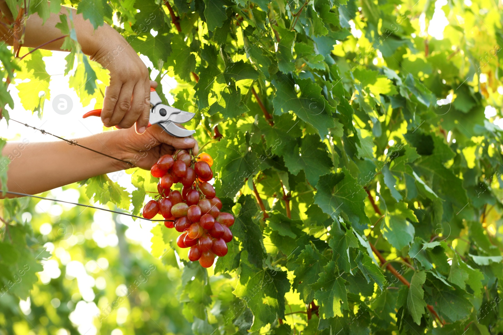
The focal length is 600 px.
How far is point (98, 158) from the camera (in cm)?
114.9
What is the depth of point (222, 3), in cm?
104.4
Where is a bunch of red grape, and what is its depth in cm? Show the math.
Pixel: (191, 206)
Endpoints: (169, 155), (214, 261)
Size in pixels = √((214 - 169)² + (261 - 155)²) = 115 px
Real size ≈ 19.4 cm
Depth = focal length · real size / size in pixels = 600 · 19.4 / 115 = 101.2 cm
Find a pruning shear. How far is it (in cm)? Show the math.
Pixel: (162, 116)
Endpoints: (85, 113), (190, 119)
Size in pixels = √((190 - 85)² + (119 - 113)²) = 105 px
Real size ≈ 18.1 cm
Depth = focal length · real size / size in pixels = 600 · 18.1 / 105 = 103.4 cm
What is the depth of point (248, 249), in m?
1.100
